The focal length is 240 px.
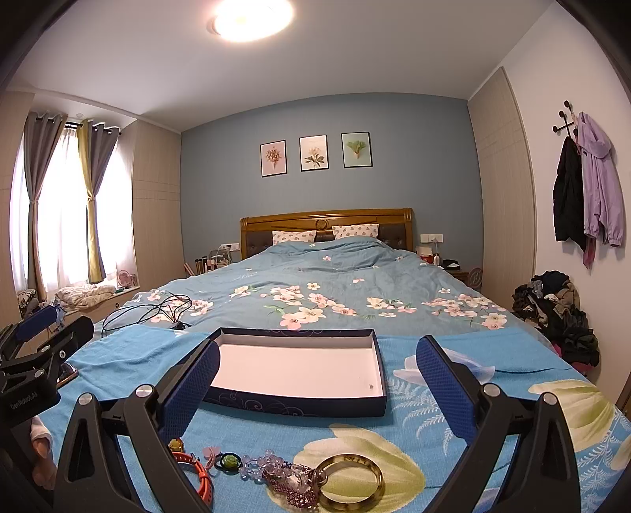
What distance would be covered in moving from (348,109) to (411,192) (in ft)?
3.734

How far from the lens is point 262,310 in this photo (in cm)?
73.7

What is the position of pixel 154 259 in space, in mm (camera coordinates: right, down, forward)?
(-1859, -164, 2325)

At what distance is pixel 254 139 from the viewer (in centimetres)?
241.3

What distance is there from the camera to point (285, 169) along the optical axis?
2.426 m

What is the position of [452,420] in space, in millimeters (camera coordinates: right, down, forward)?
(49, 53, 66)

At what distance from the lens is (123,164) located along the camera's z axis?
1862mm

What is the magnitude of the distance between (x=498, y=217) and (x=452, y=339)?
218.7cm

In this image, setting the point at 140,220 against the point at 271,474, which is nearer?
the point at 271,474

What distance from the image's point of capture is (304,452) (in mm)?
196

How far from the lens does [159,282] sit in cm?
239.0

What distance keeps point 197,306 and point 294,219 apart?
1632 millimetres

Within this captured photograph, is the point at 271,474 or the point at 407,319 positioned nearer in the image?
the point at 271,474

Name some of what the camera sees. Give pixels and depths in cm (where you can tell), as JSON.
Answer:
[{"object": "phone", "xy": [67, 375]}, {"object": "orange watch band", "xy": [201, 478]}, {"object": "golden bangle", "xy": [351, 485]}, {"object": "blue towel", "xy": [411, 411], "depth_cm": 23.9}, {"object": "dark beaded bracelet", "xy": [292, 489]}, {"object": "green flower ring", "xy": [230, 461]}]

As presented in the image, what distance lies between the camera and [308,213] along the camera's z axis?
7.964 feet

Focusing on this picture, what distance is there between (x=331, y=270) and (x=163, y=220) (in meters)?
2.215

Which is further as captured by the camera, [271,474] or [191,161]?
[191,161]

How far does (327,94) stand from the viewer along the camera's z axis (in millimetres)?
2156
